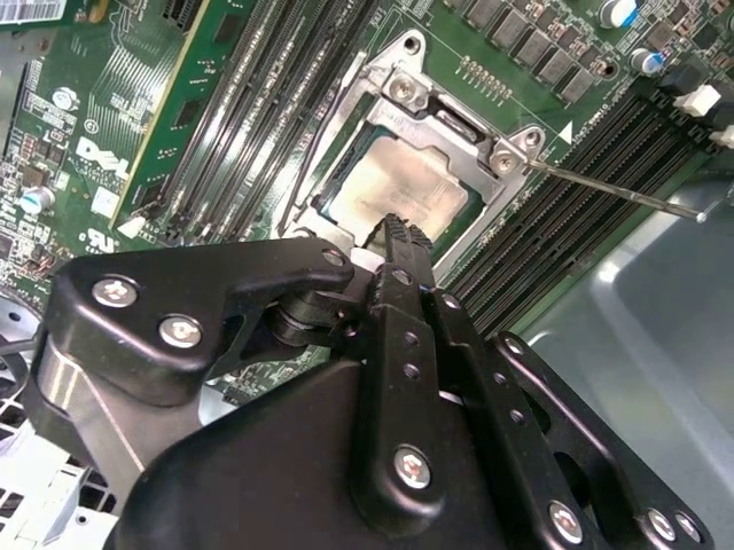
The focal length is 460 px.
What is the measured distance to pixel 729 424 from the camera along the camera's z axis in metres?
0.128

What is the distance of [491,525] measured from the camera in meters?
0.067

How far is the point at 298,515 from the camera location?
5.5cm

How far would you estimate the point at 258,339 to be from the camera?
0.103m

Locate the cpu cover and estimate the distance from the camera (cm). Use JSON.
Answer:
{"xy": [356, 132], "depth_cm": 16.5}

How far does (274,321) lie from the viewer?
0.350 feet

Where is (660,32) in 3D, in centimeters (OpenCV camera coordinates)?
(9.8, -8.0, 14.9)

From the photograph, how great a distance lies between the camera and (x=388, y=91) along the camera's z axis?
15.6cm

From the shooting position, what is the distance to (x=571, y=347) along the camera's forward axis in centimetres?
19.0

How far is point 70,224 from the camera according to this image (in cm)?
18.8

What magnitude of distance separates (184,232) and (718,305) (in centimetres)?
19.3

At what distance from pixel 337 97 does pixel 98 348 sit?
12.3 cm

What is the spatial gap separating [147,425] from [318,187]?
0.124 metres

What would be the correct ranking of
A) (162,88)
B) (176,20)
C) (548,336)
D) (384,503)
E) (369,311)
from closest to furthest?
(384,503)
(369,311)
(176,20)
(162,88)
(548,336)

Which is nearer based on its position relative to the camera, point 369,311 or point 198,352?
point 198,352

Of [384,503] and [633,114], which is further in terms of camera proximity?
[633,114]

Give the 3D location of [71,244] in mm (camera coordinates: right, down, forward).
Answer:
(-126, -12, 194)

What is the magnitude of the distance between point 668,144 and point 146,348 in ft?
0.608

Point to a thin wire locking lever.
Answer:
[621,194]
